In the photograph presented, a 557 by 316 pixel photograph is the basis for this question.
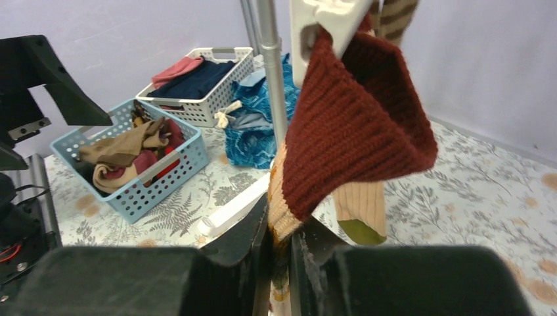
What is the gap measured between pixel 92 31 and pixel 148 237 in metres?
0.55

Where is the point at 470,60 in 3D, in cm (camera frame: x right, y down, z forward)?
(34.0, -18.0, 50.4)

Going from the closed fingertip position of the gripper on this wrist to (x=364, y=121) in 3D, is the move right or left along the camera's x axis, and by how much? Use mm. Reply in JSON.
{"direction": "right", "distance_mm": 21}

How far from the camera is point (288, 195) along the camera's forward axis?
0.284ft

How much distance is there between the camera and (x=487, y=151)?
515mm

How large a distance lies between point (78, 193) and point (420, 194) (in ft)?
2.22

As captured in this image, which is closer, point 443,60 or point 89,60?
point 443,60

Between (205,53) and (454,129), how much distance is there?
0.70 m

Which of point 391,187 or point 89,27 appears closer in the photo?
point 391,187

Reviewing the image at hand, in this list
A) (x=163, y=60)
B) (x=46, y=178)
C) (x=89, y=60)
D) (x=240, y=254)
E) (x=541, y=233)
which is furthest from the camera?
(x=163, y=60)

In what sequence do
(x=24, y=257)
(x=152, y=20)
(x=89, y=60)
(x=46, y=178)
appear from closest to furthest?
(x=24, y=257), (x=46, y=178), (x=89, y=60), (x=152, y=20)

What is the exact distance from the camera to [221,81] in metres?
0.69

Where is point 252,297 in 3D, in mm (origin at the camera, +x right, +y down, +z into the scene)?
(-8, 37, 78)

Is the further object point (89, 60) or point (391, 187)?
point (89, 60)

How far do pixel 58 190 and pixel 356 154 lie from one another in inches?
29.55

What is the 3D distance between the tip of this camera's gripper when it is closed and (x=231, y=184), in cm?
41.4

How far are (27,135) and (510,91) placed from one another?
2.296 ft

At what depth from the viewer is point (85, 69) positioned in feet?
2.37

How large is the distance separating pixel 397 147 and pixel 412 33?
597 millimetres

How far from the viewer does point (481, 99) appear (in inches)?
20.59

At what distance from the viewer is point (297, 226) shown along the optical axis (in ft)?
0.30

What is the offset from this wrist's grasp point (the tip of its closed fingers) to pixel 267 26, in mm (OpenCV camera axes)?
(-16, -180, 190)

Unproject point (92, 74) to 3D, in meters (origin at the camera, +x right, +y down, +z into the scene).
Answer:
(-0.493, -0.226, 0.737)

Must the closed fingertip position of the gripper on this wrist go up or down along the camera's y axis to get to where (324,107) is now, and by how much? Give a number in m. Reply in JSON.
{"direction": "up", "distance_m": 0.032}

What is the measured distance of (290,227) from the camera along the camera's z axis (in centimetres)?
9.2

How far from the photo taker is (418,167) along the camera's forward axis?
0.220 ft

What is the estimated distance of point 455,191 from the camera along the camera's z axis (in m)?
0.46
